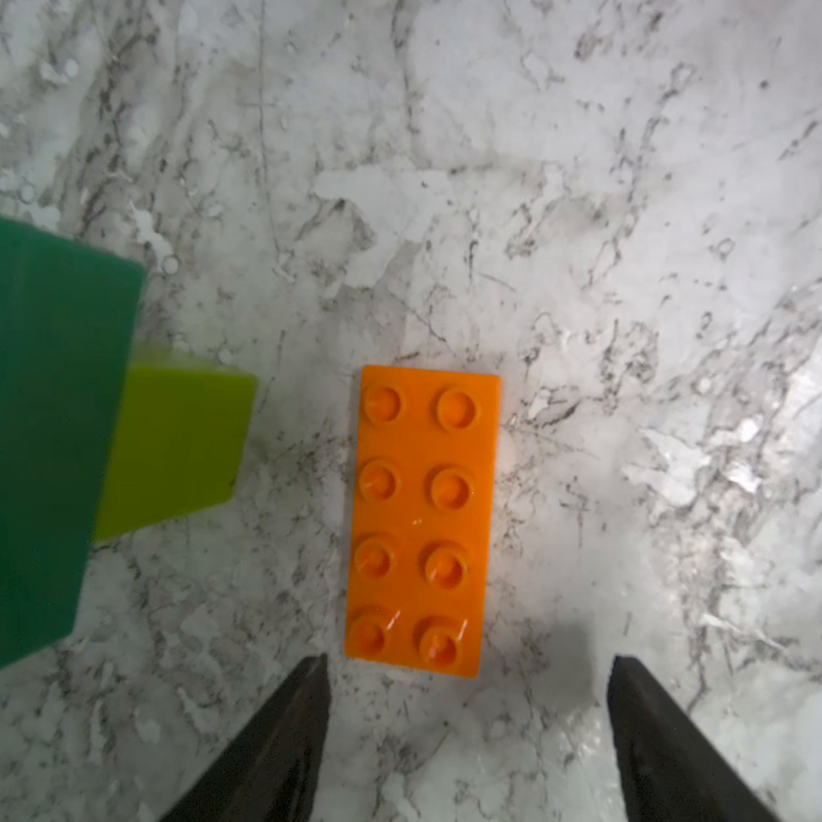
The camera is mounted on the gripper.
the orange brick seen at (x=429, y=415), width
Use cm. 3.0 cm
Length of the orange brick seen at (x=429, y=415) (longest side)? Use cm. 6.1 cm
